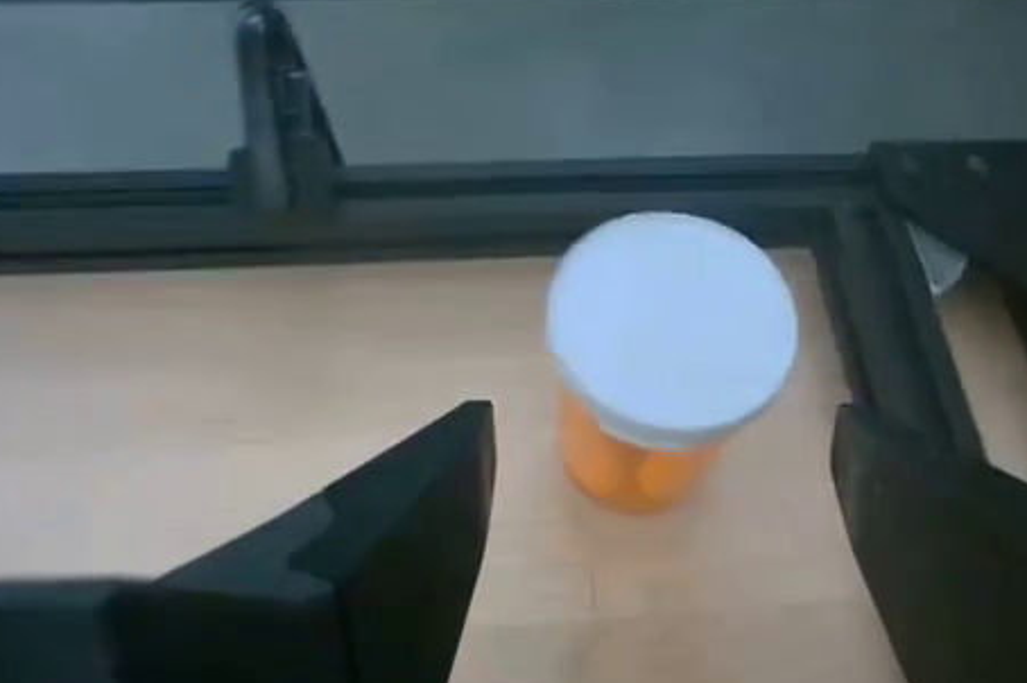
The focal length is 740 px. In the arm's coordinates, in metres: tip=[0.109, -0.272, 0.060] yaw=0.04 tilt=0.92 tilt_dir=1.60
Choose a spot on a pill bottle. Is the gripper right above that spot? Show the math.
Pill bottle: at (672, 324)
Where the gripper would land: (635, 573)
Offset right in the picture ≈ 0.003 m
Offset up in the picture ≈ 0.029 m
Picture right, in the arm's axes = (cos(yaw), sin(yaw)) = (cos(0.04), sin(0.04)) = (0.999, 0.040)
Picture up, in the arm's axes = (-sin(yaw), cos(yaw)) = (-0.040, 0.999)
Move = offset right × picture right + offset up × picture up = 0.003 × (0.999, 0.040) + 0.029 × (-0.040, 0.999) = (0.002, 0.029) m
Target = tip + move = (0.109, -0.272) + (0.002, 0.029) = (0.111, -0.243) m
Distance to move = √(0.002² + 0.029²) = 0.029 m
Lined up (within 0.02 m)? 0.029 ≥ 0.02, so no
